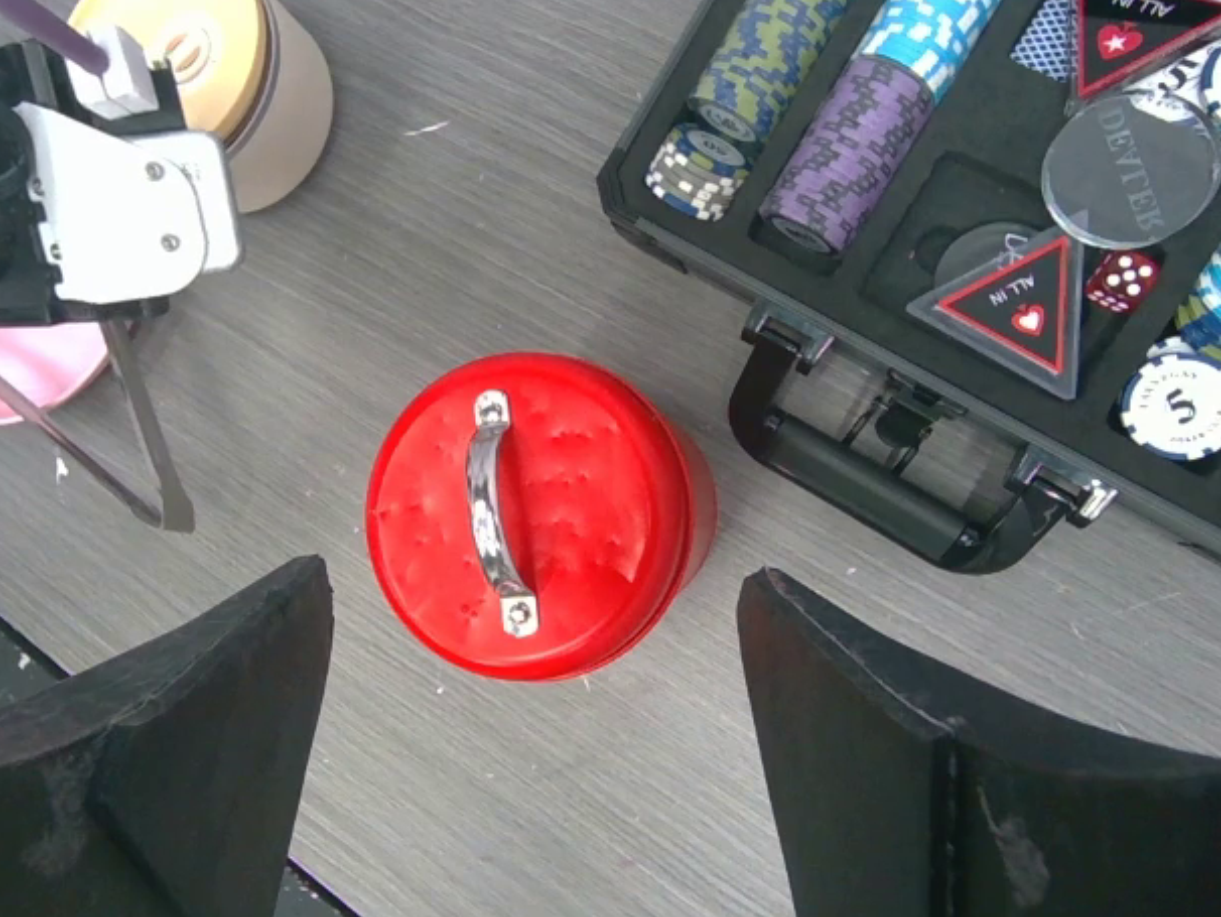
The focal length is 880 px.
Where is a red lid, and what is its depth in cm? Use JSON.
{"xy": [593, 480], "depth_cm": 26.7}
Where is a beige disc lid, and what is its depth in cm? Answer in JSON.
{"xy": [200, 27], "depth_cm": 41.0}
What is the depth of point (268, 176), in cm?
44.6
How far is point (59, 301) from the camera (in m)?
0.299
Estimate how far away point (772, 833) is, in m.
0.406
